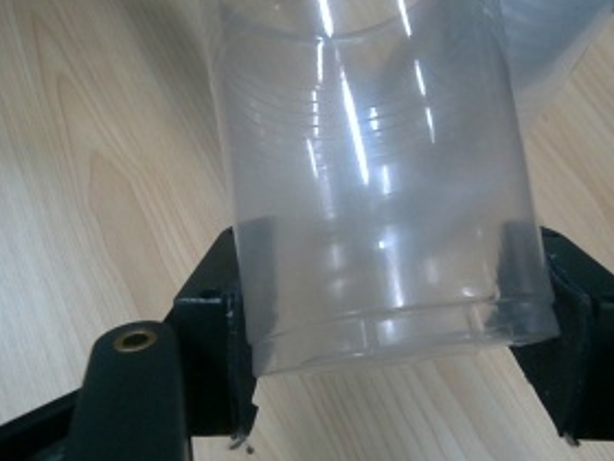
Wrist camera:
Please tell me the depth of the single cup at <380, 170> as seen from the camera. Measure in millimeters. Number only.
70

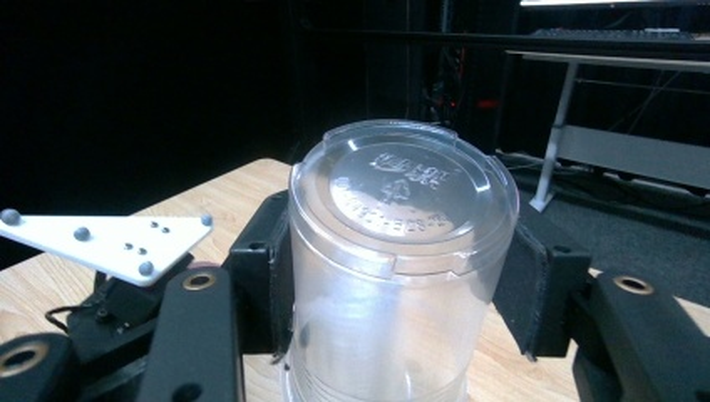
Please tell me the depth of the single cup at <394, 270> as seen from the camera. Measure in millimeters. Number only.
62

